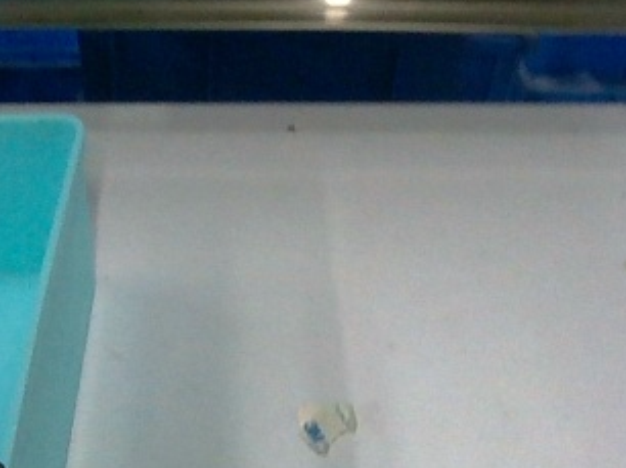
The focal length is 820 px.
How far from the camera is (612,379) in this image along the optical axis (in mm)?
405

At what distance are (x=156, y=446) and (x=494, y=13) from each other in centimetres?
31.4

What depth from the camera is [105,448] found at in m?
0.36

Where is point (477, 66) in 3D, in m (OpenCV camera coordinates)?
(0.162, -0.166, 0.830)

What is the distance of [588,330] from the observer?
16.87 inches

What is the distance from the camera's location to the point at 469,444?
1.223 ft

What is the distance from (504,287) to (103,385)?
21.7 centimetres

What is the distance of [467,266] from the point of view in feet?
1.51

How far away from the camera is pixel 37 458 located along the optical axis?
0.29m

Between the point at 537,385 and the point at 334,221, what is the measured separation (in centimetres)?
14.9

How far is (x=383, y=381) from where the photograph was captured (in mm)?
397

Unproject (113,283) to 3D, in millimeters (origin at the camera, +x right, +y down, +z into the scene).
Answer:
(-107, 27, 437)

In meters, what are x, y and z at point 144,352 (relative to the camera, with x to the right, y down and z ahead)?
(-0.084, 0.059, 0.403)

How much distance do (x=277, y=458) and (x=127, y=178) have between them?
0.714 ft

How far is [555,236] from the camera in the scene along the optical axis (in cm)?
48.4

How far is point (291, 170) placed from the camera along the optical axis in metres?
0.52
